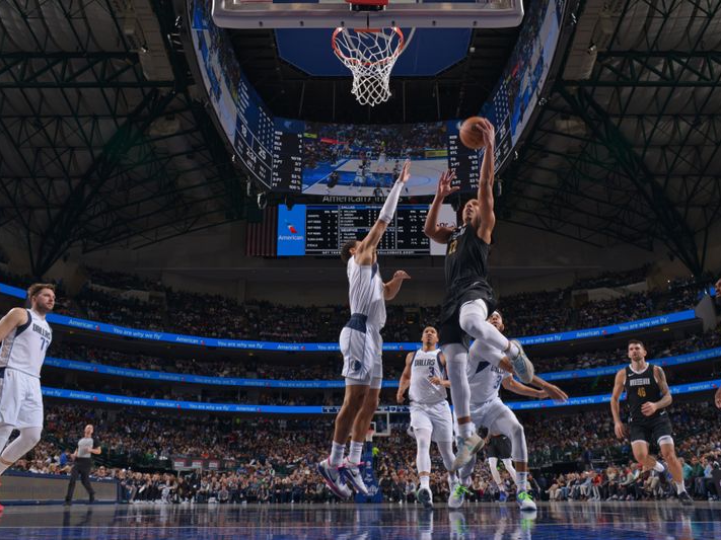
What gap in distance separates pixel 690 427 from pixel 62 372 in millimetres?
29378

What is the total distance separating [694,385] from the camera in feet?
94.8

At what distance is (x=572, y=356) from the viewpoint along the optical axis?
1469 inches

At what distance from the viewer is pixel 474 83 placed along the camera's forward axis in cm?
2653

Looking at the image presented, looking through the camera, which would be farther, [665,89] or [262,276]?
[262,276]

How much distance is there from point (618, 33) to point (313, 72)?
11.3 metres

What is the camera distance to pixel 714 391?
29.2m

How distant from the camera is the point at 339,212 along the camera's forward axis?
85.0 feet

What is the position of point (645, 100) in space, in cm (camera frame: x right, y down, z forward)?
(1055, -627, 2408)

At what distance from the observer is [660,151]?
27860 mm

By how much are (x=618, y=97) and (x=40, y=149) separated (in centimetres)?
2275

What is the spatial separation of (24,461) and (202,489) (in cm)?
631

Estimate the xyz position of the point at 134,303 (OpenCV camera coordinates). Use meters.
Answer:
(-12.38, 1.83, 36.03)

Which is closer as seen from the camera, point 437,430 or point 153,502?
point 437,430

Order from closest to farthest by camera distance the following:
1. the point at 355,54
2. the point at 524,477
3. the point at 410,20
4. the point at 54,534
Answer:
the point at 54,534 < the point at 524,477 < the point at 410,20 < the point at 355,54

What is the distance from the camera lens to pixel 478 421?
7224 mm

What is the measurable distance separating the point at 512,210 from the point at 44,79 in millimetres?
22140

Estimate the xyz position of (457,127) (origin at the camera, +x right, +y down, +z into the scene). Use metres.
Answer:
(3.59, -5.28, 24.11)

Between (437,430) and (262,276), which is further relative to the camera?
(262,276)

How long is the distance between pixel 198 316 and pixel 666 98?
2569 cm

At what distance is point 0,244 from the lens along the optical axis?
32641 mm

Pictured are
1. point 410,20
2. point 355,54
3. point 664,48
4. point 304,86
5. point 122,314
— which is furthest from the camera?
point 122,314

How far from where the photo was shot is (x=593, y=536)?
2.81 metres
